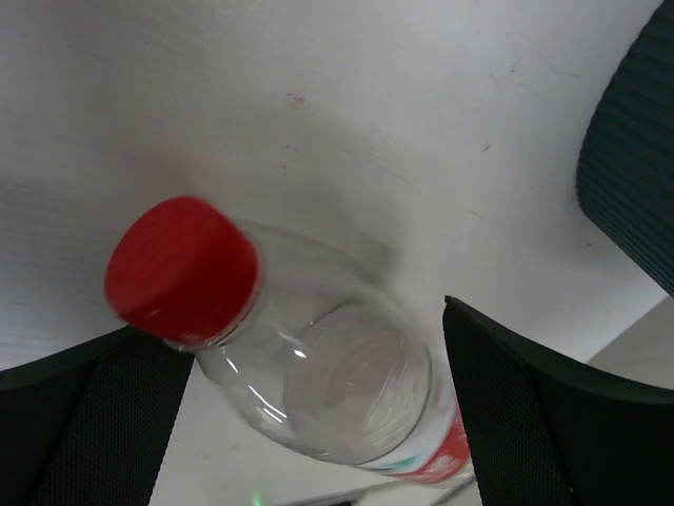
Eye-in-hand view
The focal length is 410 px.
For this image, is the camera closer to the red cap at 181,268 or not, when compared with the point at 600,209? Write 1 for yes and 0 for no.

1

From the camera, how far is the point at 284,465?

28.4 cm

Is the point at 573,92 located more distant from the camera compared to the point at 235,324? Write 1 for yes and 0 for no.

1

